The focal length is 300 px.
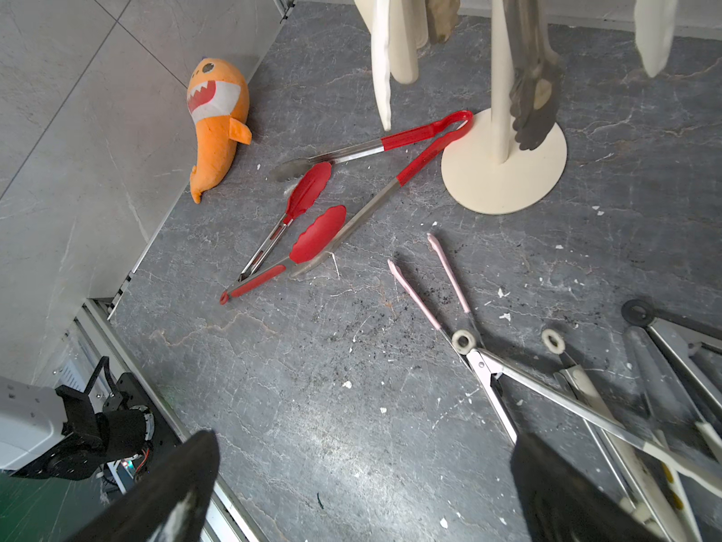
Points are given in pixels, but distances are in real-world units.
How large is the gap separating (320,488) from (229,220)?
15.78 inches

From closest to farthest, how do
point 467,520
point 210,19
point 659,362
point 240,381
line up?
1. point 659,362
2. point 467,520
3. point 240,381
4. point 210,19

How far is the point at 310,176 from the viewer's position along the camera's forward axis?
1.460 ft

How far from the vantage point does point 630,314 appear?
27.2 centimetres

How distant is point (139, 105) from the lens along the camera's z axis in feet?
1.833

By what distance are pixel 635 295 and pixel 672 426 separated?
107mm

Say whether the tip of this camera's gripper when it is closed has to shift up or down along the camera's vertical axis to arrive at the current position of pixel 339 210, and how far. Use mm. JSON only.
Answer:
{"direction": "up", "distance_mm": 118}

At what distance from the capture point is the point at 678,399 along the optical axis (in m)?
0.254

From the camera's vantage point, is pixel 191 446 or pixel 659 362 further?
pixel 659 362

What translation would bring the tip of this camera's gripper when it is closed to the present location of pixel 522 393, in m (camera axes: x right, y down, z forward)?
(0.160, 0.064, 0.205)

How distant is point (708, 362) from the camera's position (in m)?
0.253

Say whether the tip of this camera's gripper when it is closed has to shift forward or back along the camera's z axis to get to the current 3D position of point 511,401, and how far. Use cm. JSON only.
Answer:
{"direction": "forward", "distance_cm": 20.7}

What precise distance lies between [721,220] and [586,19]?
27.5 cm

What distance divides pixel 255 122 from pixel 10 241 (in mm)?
437

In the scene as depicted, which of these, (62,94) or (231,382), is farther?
(62,94)

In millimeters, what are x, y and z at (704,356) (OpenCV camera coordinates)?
(299, 69, 255)

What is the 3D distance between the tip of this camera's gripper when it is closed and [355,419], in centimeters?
28.5

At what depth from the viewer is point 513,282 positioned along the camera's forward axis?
0.328 metres

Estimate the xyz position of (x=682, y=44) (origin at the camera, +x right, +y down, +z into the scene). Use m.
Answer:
(0.354, -0.231, 0.324)

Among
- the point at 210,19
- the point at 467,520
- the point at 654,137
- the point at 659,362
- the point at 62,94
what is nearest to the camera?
the point at 659,362

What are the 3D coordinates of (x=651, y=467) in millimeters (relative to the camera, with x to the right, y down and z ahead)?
(245, 154, 248)

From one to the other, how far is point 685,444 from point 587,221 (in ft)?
0.654

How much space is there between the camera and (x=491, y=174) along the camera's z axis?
1.194 feet

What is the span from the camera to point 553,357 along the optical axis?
0.297 m

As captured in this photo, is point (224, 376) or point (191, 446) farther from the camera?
point (224, 376)

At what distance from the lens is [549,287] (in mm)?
314

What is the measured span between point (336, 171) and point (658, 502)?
0.472m
